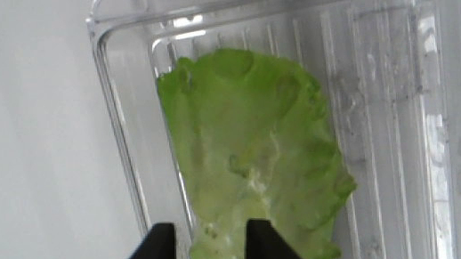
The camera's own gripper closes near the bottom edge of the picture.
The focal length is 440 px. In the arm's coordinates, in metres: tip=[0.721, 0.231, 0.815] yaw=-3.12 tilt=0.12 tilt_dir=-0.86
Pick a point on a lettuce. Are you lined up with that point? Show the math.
Lettuce: pixel (254, 145)
Going straight down, the gripper lands at: (213, 191)
Error right in the picture ≈ 0.014 m
Error up in the picture ≈ 0.018 m
Picture right, in the arm's axes = (cos(yaw), sin(yaw)) = (cos(-3.12), sin(-3.12)) = (-1.000, -0.022)
Picture up, in the arm's axes = (-sin(yaw), cos(yaw)) = (0.022, -1.000)
Move = error right × picture right + error up × picture up = 0.014 × (-1.000, -0.022) + 0.018 × (0.022, -1.000) = (-0.014, -0.018) m
Target = tip + move = (0.721, 0.231) + (-0.014, -0.018) = (0.707, 0.213) m
Length of the move = √((-0.014)² + (-0.018)²) = 0.023 m
Lined up (within 0.02 m)? 0.023 ≥ 0.02, so no
